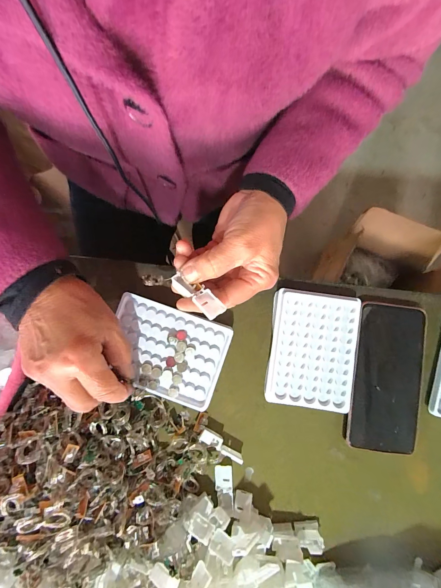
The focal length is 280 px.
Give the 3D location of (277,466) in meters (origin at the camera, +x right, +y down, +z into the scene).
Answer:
(0.066, 0.200, 0.320)

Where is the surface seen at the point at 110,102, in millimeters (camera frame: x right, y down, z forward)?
(-95, -164, 237)

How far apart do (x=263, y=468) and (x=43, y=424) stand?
24.5 centimetres

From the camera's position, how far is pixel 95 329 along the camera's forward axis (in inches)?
9.50

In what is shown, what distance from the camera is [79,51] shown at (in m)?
0.17

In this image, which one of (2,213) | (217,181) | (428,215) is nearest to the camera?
(2,213)

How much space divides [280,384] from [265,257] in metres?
0.15

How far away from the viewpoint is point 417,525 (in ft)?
1.02

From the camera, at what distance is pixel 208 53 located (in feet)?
0.61

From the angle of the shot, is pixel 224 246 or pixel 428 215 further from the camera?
pixel 428 215

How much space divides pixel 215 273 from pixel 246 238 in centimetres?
3.9

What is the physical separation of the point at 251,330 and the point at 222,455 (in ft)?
0.47

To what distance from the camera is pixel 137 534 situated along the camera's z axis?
29.8 cm

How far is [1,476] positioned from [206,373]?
0.717 feet

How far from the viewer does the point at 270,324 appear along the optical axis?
32.9 centimetres

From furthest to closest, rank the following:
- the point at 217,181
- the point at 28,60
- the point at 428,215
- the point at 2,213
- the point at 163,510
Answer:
the point at 428,215 > the point at 217,181 > the point at 163,510 > the point at 2,213 > the point at 28,60

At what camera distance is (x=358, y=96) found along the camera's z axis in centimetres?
24.8

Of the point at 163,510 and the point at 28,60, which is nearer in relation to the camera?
the point at 28,60

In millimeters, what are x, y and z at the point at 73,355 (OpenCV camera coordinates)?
(-116, 49, 219)

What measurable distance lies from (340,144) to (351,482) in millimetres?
361

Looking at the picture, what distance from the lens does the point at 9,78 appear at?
22.3cm

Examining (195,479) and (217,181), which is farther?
(217,181)

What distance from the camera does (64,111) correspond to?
0.778 feet
